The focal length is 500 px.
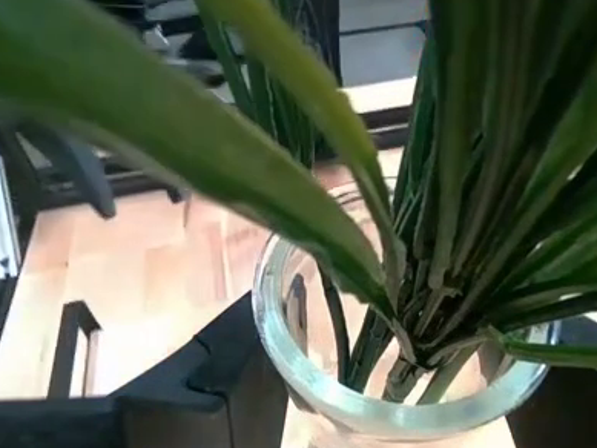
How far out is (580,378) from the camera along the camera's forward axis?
0.213ft

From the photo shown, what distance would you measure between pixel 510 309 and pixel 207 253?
1.758ft

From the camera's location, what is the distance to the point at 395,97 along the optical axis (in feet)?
2.585

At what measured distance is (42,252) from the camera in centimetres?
62.5

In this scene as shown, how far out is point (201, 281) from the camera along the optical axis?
56.3 cm

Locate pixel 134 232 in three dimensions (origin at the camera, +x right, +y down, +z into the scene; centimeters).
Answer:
(-19.9, 1.0, 63.4)

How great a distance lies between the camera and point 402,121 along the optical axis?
28.67 inches

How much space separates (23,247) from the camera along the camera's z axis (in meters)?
0.634

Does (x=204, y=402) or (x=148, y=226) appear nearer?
(x=204, y=402)

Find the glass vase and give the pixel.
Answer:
(393, 352)

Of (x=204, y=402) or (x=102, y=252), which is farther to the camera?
(x=102, y=252)

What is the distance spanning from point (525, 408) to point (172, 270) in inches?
20.86

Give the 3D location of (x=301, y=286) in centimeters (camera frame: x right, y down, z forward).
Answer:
(0.1, 1.2, 9.5)

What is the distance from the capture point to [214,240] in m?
0.608

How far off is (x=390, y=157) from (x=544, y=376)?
24.91 inches

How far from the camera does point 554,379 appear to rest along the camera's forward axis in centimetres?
7.2

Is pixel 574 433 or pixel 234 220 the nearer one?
pixel 574 433

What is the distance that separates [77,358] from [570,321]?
302mm
